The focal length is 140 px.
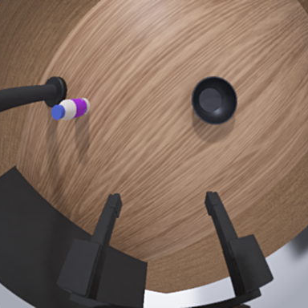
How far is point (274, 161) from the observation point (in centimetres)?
34.9

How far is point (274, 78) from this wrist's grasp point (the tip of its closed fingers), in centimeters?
43.5

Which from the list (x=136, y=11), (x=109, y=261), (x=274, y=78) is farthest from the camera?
(x=109, y=261)

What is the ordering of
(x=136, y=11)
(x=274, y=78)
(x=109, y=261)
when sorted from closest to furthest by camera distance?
1. (x=136, y=11)
2. (x=274, y=78)
3. (x=109, y=261)

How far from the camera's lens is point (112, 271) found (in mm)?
476

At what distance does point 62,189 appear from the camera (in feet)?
1.494

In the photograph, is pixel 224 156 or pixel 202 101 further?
pixel 224 156

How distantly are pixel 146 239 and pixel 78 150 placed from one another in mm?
448

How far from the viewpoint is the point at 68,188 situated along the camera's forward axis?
0.449m

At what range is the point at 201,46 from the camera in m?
0.251

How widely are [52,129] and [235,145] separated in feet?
1.796

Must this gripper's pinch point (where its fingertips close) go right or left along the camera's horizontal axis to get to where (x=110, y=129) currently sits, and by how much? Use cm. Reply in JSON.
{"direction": "left", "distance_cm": 12.2}

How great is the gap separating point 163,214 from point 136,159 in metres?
0.225

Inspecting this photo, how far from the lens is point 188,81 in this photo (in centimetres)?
29.0

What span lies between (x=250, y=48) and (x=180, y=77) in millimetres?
221

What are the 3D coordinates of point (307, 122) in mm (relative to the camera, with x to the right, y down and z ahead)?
(551, -113, 278)

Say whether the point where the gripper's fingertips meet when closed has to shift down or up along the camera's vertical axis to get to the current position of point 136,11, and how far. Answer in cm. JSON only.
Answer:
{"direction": "up", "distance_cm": 39.6}

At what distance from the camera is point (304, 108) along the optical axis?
26.2 centimetres

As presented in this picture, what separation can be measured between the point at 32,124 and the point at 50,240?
1.481ft

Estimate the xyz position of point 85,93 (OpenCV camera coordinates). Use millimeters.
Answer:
(-181, -157, 315)

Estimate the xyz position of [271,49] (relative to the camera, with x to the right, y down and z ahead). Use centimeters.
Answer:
(32.5, -29.9, 21.5)

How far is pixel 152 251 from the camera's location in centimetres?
57.4

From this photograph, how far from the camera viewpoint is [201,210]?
0.441m

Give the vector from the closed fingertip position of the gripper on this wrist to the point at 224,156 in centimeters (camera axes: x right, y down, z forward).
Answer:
(18.6, -3.4, 23.3)

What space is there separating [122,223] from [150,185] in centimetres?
22.6
